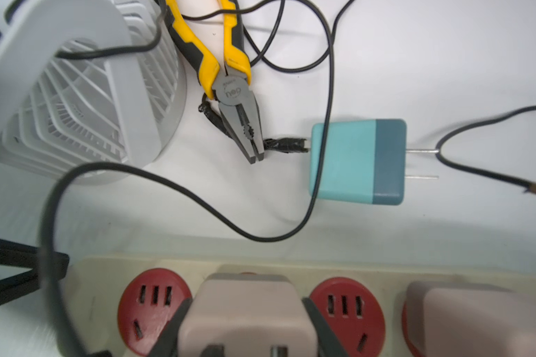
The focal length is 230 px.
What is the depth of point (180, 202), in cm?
15.4
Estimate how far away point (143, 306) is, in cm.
11.4
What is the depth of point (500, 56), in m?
0.17
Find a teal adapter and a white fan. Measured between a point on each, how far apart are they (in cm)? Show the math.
Teal adapter: pixel (365, 151), depth ≈ 12.1 cm
White fan: pixel (113, 116), depth ≈ 11.7 cm
Gap in the image plane ≈ 12.9 cm
Depth gap = 12.1 - 11.7 = 0.4 cm
Straight-line distance = √(gap in the image plane² + depth gap²) = √(12.9² + 0.4²) = 12.9 cm
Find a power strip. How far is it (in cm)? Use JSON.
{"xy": [97, 279], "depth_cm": 11.9}
